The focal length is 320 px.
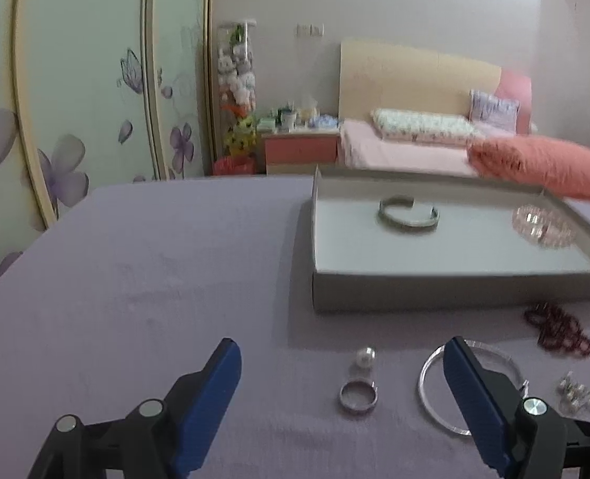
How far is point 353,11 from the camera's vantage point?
176.3 centimetres

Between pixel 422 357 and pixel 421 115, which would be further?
pixel 421 115

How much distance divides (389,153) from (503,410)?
1.611 meters

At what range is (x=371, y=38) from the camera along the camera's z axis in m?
1.851

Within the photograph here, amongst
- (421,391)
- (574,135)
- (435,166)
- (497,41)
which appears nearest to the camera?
(421,391)

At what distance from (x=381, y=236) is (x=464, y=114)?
2.206 metres

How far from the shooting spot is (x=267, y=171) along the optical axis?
2.018 metres

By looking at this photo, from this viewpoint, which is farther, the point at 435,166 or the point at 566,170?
the point at 435,166

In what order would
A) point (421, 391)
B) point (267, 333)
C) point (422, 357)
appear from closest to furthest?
point (421, 391), point (422, 357), point (267, 333)

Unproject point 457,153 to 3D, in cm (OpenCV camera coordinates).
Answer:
(88.1, -49.5, 158.6)

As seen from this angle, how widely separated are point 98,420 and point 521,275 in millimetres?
299

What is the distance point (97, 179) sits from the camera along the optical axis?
979mm

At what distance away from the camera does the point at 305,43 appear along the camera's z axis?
1901 millimetres

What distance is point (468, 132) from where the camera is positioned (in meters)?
1.677

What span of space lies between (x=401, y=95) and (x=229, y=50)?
117.3cm

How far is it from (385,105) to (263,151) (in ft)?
2.866

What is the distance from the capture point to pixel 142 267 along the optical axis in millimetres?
276

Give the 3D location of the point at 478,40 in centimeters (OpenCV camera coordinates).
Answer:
(125.8, -150.3, 174.9)

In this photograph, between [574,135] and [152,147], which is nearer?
[152,147]

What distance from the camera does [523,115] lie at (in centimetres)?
189.3

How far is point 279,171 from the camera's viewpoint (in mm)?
2015

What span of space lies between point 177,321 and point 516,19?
2814mm

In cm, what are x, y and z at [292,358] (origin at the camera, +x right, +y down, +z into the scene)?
(-0.3, 7.2, 18.8)
